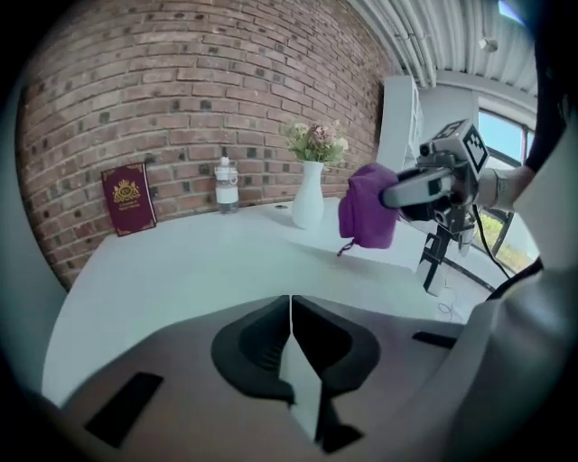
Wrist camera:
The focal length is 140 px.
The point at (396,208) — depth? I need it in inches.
6.1
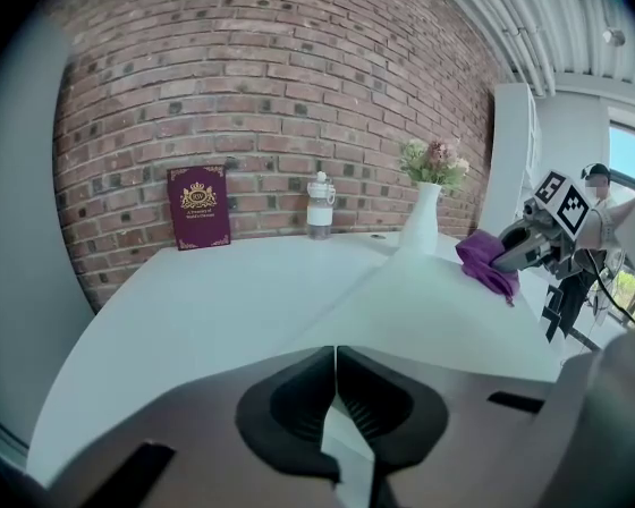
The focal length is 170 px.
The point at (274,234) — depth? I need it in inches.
22.5
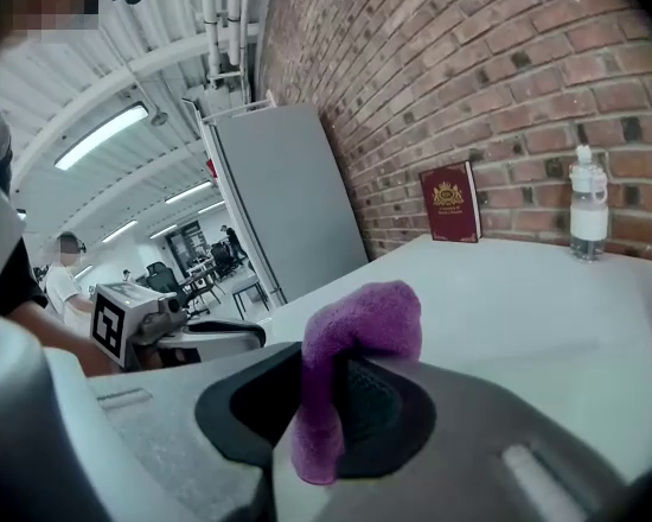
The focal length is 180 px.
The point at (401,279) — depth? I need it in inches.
16.3
